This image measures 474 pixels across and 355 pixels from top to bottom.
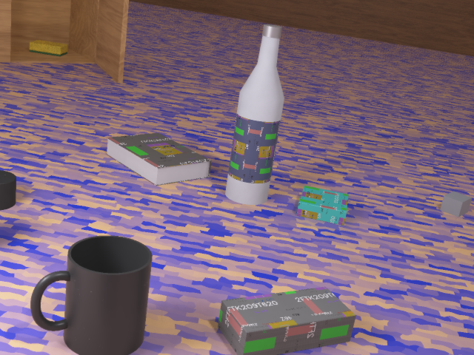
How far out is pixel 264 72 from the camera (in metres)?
1.013

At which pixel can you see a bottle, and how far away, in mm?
[257, 126], 1025 mm

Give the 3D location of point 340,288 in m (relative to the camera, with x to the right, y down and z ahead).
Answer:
(0.140, 0.151, 0.838)

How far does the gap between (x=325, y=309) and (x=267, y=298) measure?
67 mm

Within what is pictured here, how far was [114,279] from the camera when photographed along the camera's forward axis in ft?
1.966

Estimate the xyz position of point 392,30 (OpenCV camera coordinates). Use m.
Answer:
(0.986, -0.930, 3.921)

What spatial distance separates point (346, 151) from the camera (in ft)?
4.812

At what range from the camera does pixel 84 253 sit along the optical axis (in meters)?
0.661

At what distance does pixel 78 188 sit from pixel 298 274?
0.410 m

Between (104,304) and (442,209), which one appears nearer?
(104,304)

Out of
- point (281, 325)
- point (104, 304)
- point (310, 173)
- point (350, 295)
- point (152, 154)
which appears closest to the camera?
point (104, 304)

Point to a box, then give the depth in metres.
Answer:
(323, 205), 1.050 metres

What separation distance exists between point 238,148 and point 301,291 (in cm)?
36.8

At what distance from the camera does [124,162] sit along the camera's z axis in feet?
3.831

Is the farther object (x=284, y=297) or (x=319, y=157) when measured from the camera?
(x=319, y=157)

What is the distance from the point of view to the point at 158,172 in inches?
42.97

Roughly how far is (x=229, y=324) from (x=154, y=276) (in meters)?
0.157

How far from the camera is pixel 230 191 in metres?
1.080

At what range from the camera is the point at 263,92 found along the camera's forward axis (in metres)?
1.011
